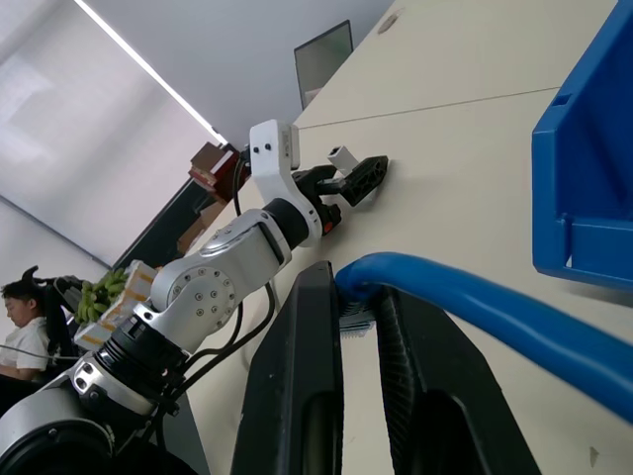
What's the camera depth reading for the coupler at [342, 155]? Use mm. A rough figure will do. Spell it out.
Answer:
four hundred nineteen millimetres
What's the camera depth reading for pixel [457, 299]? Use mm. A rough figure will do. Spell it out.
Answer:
fifty-eight millimetres
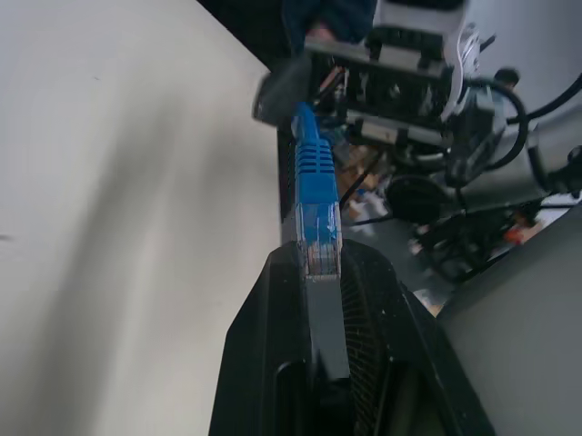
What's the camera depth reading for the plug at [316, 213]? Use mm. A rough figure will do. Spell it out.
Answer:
ninety-four millimetres
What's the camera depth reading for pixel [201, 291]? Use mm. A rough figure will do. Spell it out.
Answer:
two hundred twenty-nine millimetres
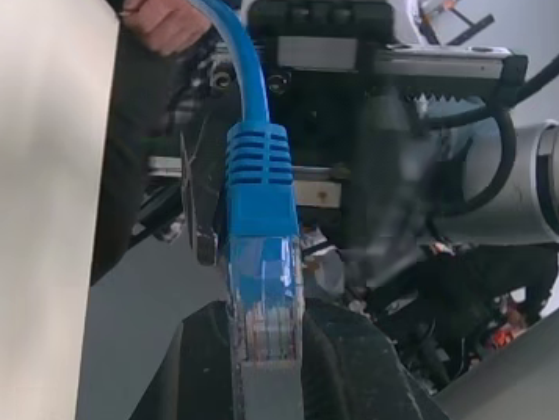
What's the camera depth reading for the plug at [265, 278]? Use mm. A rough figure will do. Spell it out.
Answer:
ninety-three millimetres
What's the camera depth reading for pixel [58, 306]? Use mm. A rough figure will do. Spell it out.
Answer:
two hundred eighty-two millimetres
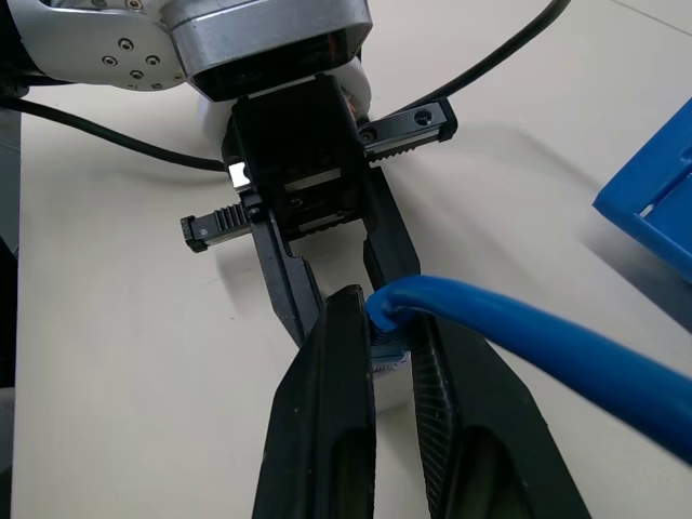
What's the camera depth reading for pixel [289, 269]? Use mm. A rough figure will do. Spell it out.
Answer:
one hundred thirty-one millimetres
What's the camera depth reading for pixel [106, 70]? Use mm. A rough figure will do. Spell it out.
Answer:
one hundred eighty millimetres
